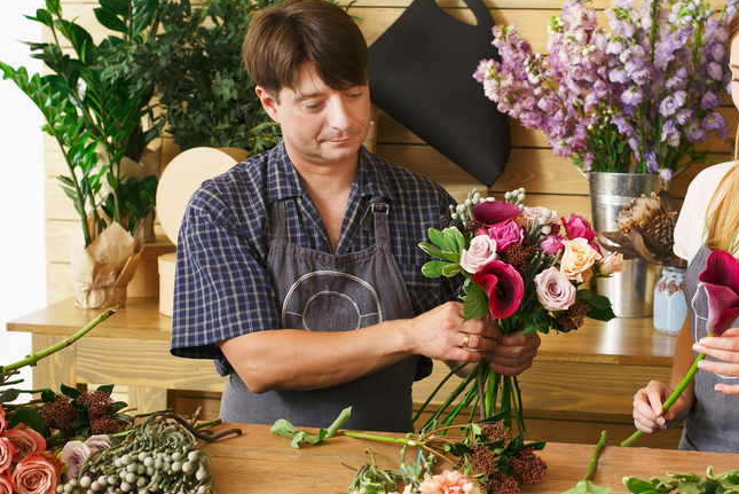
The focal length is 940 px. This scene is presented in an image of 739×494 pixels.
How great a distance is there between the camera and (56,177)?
9.70 feet

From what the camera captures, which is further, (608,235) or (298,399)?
(608,235)

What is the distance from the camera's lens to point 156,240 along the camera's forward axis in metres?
2.94

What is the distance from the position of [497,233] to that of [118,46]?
167 centimetres

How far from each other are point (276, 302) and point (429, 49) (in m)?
1.20

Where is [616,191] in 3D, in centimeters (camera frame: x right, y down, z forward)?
(64, -14, 239)

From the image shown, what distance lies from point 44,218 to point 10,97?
1.41ft

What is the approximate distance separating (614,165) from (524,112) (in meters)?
0.27

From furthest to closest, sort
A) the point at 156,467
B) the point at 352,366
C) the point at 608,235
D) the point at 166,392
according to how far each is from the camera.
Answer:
the point at 166,392 → the point at 608,235 → the point at 352,366 → the point at 156,467

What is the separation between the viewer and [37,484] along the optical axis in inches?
49.7

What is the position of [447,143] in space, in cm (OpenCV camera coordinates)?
(22, -30, 269)

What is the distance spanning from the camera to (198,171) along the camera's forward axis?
8.36ft

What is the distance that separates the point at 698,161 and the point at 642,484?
5.13 feet

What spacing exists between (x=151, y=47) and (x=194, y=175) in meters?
0.37

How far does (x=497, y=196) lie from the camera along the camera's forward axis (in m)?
2.82

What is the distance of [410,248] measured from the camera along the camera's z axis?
1.82m

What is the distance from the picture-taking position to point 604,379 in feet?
7.57

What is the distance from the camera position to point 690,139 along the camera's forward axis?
91.9 inches

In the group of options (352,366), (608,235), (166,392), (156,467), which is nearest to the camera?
(156,467)

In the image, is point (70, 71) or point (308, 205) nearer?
point (308, 205)

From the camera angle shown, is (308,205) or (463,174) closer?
(308,205)

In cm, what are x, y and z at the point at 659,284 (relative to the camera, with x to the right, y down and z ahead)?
(73, 10, 234)

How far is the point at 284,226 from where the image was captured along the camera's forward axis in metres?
1.77
